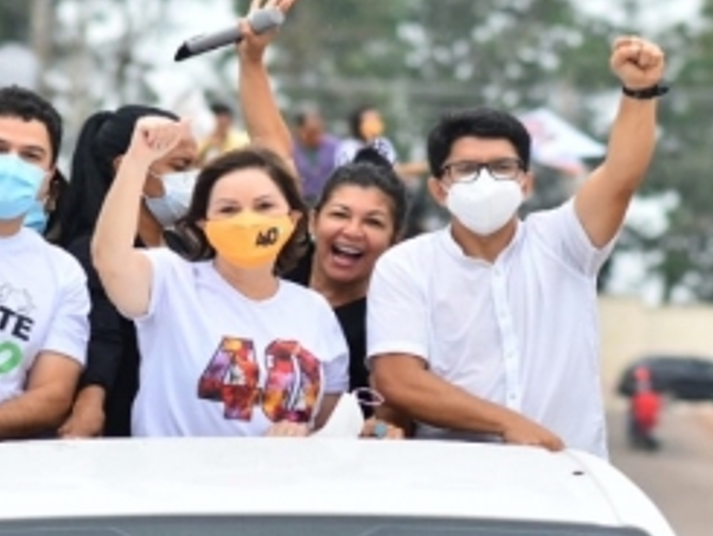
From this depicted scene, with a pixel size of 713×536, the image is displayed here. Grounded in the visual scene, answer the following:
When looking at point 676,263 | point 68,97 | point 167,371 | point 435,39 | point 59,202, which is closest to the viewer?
point 167,371

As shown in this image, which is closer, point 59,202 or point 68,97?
point 59,202

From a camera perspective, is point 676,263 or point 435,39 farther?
point 676,263

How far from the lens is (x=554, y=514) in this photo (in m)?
5.18

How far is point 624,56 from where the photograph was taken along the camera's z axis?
7058 mm

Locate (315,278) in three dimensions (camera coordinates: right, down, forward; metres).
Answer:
(-0.10, 0.03, 7.74)

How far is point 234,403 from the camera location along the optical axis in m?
6.46

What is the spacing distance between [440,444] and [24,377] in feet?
4.17

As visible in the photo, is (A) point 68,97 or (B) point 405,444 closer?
(B) point 405,444

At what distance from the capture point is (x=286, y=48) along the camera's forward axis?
6559 centimetres

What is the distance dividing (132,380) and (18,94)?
701 mm

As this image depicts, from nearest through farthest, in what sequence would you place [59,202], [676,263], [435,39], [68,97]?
1. [59,202]
2. [68,97]
3. [435,39]
4. [676,263]

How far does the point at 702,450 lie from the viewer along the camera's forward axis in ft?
213

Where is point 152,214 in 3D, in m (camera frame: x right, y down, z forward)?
(-0.50, -0.13, 7.74)

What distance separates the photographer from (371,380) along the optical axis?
720 cm

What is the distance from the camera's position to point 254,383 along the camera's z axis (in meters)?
6.47

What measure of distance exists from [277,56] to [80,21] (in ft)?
32.8

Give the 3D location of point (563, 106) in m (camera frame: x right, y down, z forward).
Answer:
(4.04, -3.16, 61.59)

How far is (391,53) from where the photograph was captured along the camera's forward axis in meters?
65.3

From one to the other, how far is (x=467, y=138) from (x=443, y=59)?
2338 inches

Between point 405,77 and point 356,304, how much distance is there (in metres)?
58.4

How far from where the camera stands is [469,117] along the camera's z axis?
7444mm

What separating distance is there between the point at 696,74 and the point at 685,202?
20.8 ft
